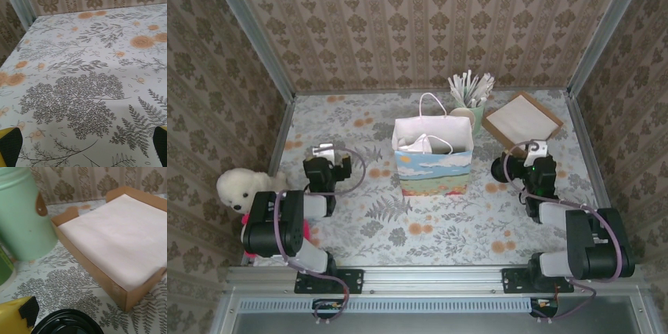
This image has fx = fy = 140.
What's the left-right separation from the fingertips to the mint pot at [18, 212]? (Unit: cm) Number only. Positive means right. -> -12.9
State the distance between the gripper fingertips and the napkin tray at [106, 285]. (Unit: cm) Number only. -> 9.6
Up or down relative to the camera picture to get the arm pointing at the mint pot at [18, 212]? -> up
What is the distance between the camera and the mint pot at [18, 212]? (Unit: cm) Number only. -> 20.5
